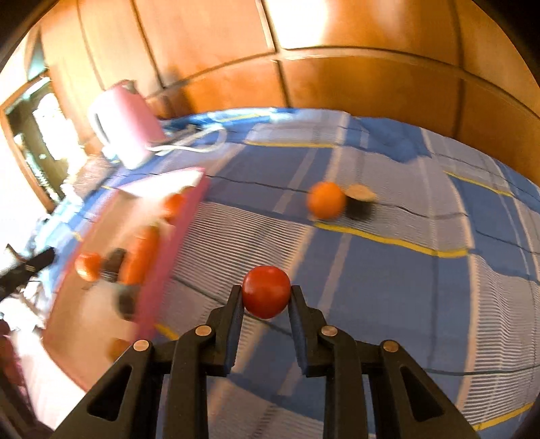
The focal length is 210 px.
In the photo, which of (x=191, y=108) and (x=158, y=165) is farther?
(x=191, y=108)

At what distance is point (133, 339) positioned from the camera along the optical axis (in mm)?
119

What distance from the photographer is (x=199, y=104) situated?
1.554 feet

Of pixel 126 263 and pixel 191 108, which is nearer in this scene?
pixel 126 263

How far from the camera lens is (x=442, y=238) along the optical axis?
5.94 inches

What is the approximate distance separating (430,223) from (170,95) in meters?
0.69

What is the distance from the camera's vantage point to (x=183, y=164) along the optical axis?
360mm

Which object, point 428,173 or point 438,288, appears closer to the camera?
point 438,288

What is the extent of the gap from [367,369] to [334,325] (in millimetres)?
74

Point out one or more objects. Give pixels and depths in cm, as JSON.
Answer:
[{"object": "box", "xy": [169, 257], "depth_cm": 18.5}, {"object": "red tomato", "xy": [267, 291], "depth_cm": 10.6}]

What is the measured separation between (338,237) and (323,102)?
34.3 centimetres

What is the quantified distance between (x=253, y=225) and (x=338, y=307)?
0.12 meters

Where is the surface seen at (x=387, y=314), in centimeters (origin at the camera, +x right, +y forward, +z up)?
(9.0, 12.7, -5.8)

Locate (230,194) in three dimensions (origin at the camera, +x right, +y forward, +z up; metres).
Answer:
(-0.045, 0.260, 0.052)

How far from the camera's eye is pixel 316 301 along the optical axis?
14.9 centimetres

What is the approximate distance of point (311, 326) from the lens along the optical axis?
8.2cm

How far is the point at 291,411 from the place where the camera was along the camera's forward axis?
96 mm

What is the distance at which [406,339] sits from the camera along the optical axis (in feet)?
0.36
